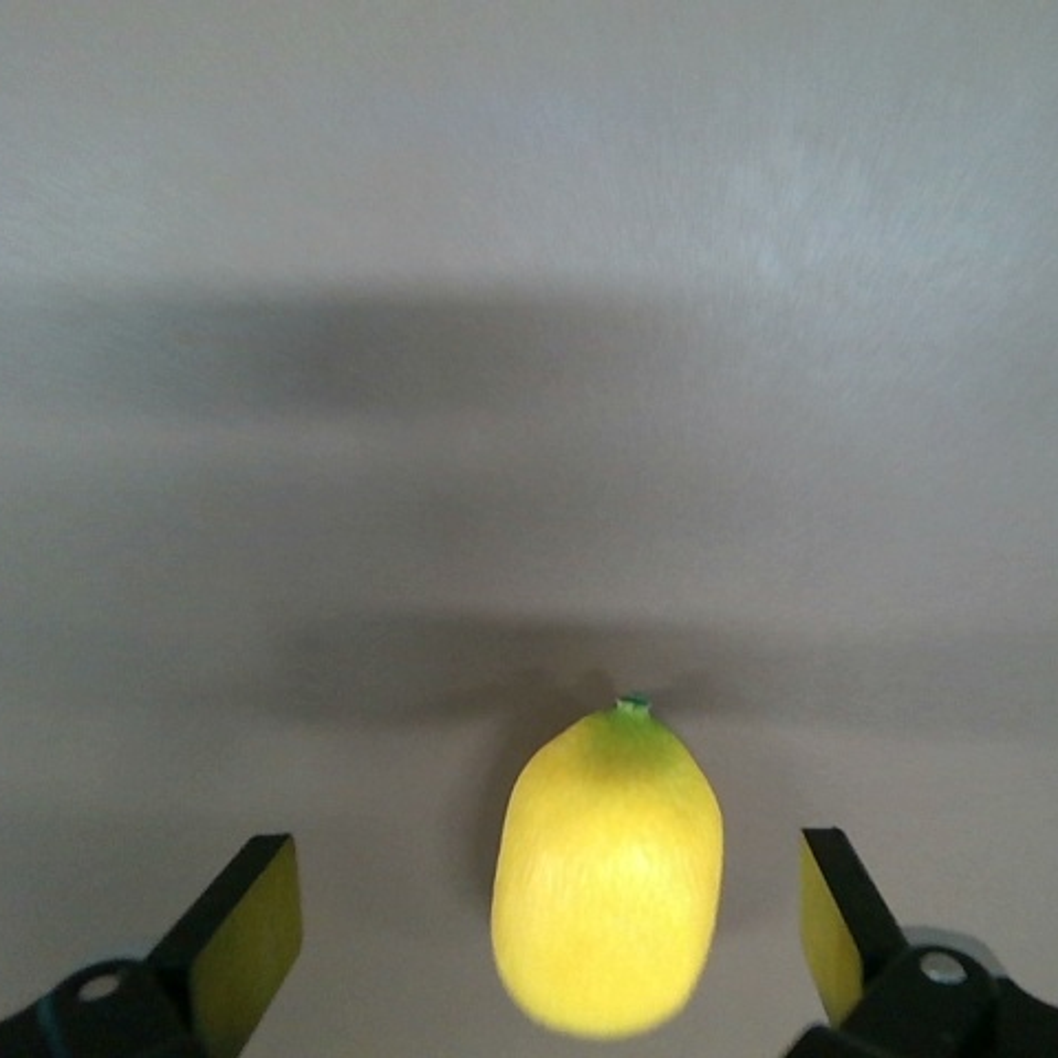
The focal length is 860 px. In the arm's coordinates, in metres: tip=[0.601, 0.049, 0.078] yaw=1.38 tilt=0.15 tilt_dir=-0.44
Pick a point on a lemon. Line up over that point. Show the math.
Lemon: at (609, 871)
Going straight down, the gripper lands at: (578, 656)
Error right in the picture ~ 0.011 m
Error up in the picture ~ -0.029 m
Picture right, in the arm's axes = (cos(yaw), sin(yaw)) = (cos(1.38), sin(1.38)) = (0.190, 0.982)
Picture up, in the arm's axes = (-sin(yaw), cos(yaw)) = (-0.982, 0.190)
Move = error right * picture right + error up * picture up = 0.011 * (0.190, 0.982) + (-0.029) * (-0.982, 0.190) = (0.031, 0.005) m
New position = tip + move = (0.601, 0.049) + (0.031, 0.005) = (0.632, 0.054) m
Length of the move = sqrt(0.031**2 + 0.005**2) = 0.031 m
Lined up before moving (within 0.02 m)? 0.031 >= 0.02, so no
